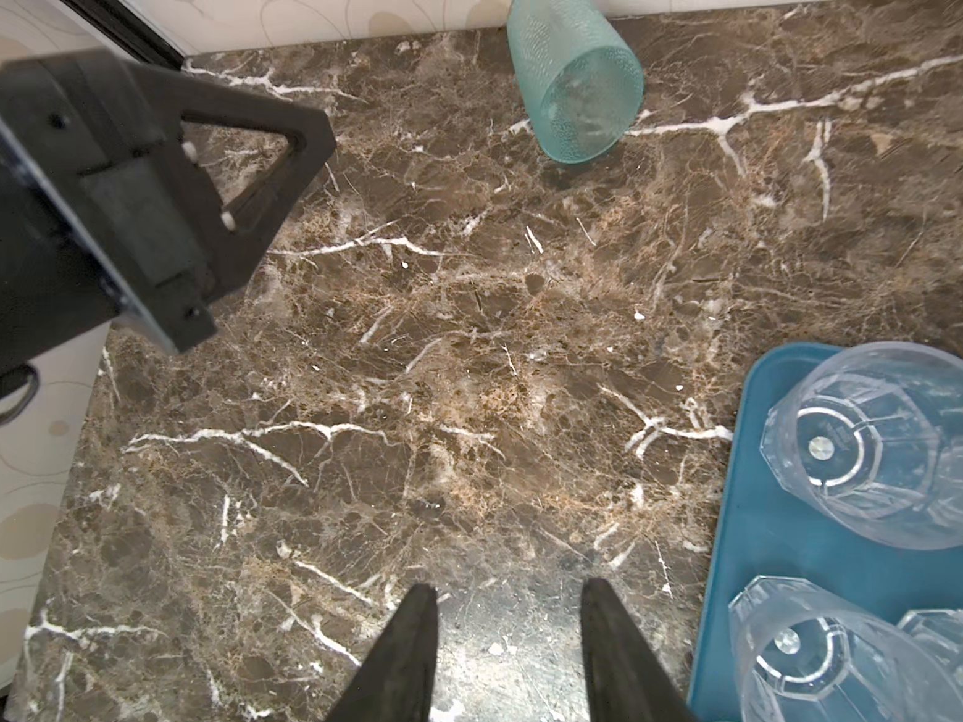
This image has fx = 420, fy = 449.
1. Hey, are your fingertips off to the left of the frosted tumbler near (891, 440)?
yep
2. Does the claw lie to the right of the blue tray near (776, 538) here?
nope
